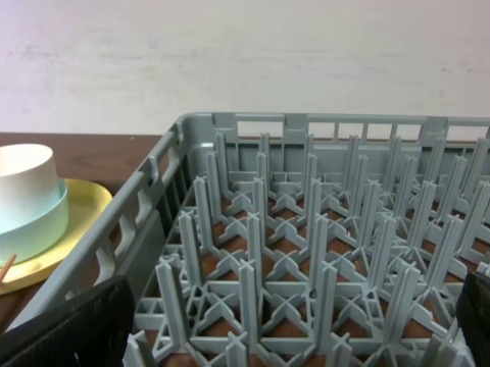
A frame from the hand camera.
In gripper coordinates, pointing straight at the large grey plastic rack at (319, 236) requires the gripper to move down.
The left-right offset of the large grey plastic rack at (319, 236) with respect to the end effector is 2.2 cm to the right.
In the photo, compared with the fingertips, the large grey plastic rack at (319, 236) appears higher.
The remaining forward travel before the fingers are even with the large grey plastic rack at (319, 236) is 15.4 cm.
